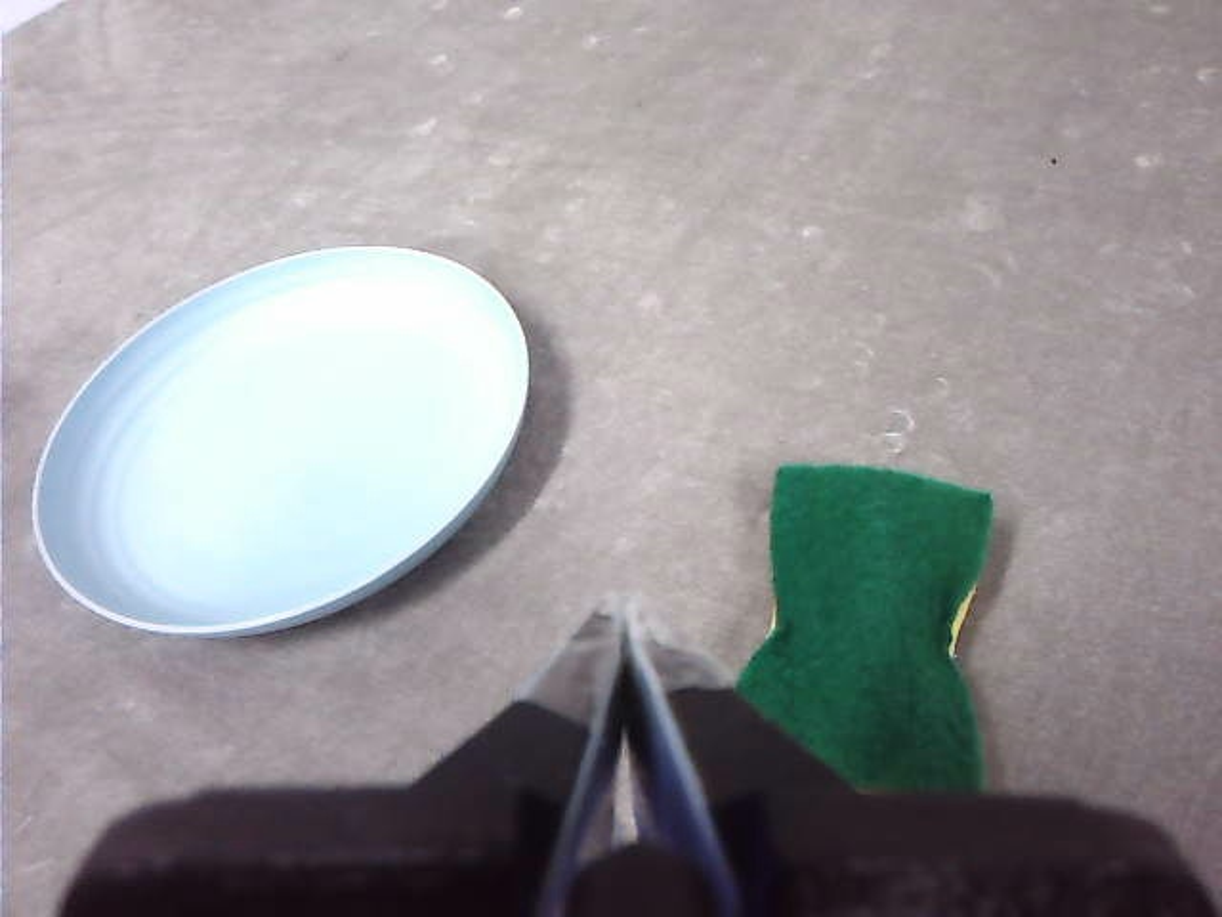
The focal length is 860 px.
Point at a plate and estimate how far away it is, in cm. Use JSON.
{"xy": [302, 428], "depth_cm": 37.1}
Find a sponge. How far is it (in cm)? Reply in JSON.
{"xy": [881, 549], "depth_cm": 26.4}
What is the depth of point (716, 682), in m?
0.103
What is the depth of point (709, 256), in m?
0.411
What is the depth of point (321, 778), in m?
0.278
